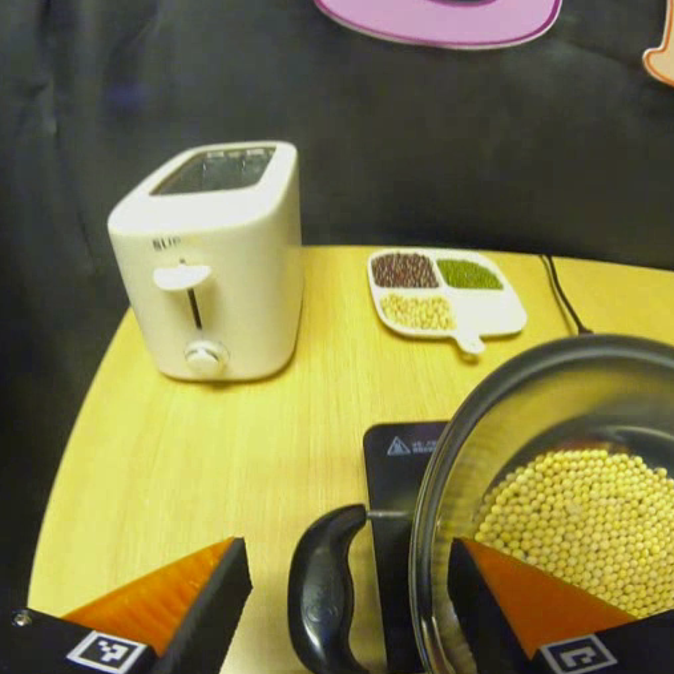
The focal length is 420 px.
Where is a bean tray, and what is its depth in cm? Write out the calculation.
Location: (444, 293)
Endpoints: (369, 275), (527, 319)
Apparent span = √((527 - 369)² + (319 - 275)²) = 164 px
Actual span ≈ 16.9 cm
Depth = focal length · actual span / apparent span = 420 · 16.9 / 164 = 43.3 cm
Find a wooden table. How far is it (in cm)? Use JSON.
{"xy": [192, 468], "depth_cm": 26.0}
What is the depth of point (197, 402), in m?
0.302
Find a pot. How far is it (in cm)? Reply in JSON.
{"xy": [630, 521], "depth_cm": 19.1}
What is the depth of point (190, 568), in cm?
11.4
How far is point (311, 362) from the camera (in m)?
0.348
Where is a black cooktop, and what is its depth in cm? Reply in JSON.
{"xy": [394, 455], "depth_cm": 23.4}
